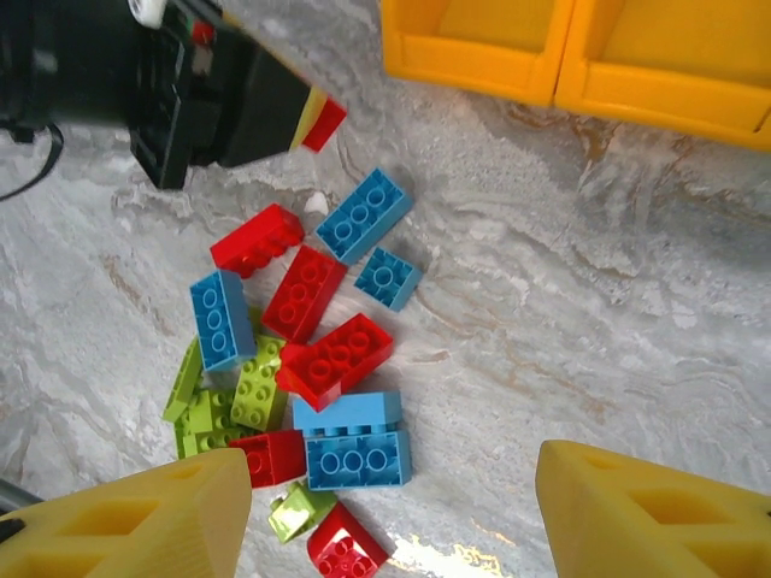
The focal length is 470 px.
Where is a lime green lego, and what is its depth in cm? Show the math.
Position in the image: (304, 508)
Opposite edges: (271, 526), (322, 491)
Span in the image = √((322 - 271)² + (526 - 491)²) = 62 px
Physical span ≈ 3.7 cm
Distance from the camera = focal length · physical span / span in the image = 470 · 3.7 / 62 = 28.0 cm
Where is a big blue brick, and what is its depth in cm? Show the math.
Position in the image: (354, 228)
Opposite edges: (331, 251), (396, 185)
Span in the image = √((396 - 331)² + (251 - 185)²) = 93 px
Physical span ≈ 6.3 cm
Distance from the camera = focal length · physical span / span in the image = 470 · 6.3 / 93 = 31.8 cm
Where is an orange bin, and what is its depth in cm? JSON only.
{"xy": [494, 47], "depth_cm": 28.5}
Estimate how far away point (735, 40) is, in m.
0.278
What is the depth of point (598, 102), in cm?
26.9
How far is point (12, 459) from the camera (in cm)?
42.8
